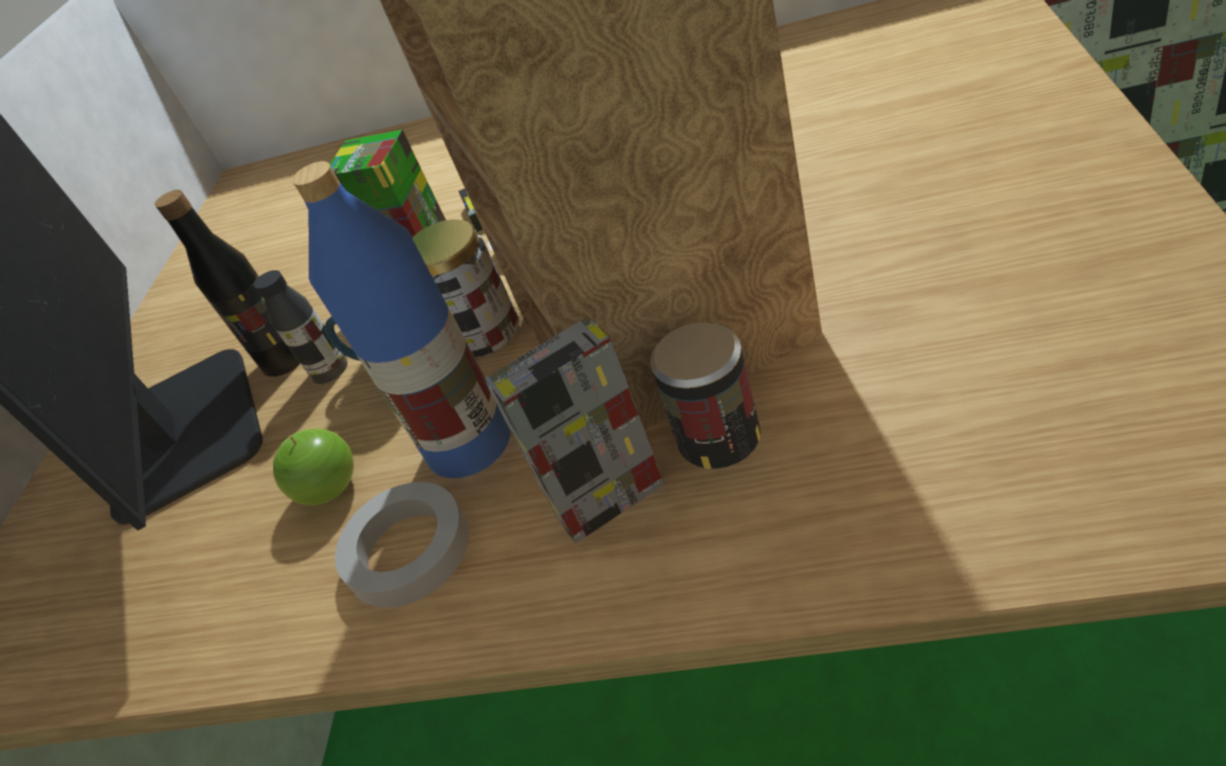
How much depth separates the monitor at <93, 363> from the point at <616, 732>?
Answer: 530 mm
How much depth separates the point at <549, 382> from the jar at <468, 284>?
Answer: 252 mm
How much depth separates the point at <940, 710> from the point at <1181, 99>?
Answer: 356 mm
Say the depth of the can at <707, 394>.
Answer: 691 mm
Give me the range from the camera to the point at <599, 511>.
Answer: 737 mm
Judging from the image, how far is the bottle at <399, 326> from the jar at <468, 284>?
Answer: 187 mm
